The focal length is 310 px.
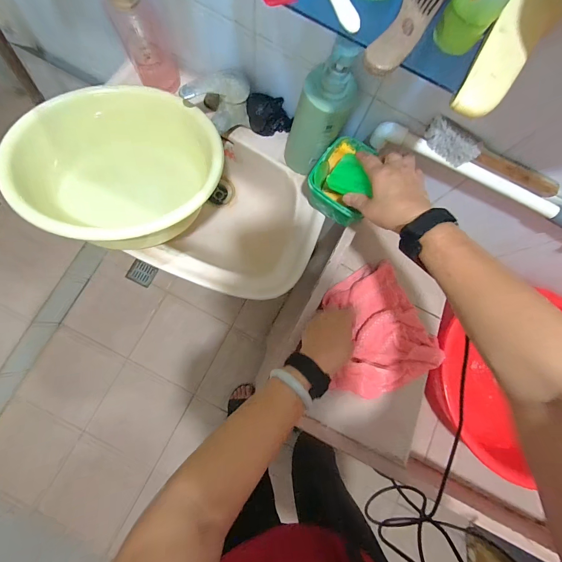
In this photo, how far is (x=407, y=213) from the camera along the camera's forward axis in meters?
0.36

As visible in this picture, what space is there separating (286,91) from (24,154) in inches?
16.75

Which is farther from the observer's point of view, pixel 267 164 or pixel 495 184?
pixel 267 164

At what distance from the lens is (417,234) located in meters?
0.34

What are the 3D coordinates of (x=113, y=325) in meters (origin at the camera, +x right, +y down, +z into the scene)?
(-0.688, 0.183, 1.267)

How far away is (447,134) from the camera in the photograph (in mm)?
430

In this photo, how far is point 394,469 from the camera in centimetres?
52.2

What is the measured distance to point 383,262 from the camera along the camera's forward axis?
67.8cm

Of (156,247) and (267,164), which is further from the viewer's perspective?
(267,164)

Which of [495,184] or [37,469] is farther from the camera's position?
[37,469]

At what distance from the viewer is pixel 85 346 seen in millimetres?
1232

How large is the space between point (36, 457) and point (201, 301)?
82.3cm

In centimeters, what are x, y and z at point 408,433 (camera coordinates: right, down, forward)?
(23.1, 27.6, 55.7)

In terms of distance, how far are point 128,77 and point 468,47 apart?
0.59 metres

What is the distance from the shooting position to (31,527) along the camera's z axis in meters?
1.15

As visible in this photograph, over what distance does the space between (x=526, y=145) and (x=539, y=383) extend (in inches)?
13.01

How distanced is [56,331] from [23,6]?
1006mm

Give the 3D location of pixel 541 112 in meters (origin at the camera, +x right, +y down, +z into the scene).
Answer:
(0.313, -0.203, 0.371)

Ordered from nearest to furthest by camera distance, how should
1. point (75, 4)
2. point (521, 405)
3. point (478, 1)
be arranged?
point (478, 1) → point (521, 405) → point (75, 4)

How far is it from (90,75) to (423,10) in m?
0.89

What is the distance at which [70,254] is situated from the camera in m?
1.20

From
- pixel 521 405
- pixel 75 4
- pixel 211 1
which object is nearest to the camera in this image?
pixel 521 405

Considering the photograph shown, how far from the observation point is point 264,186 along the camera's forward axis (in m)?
0.63
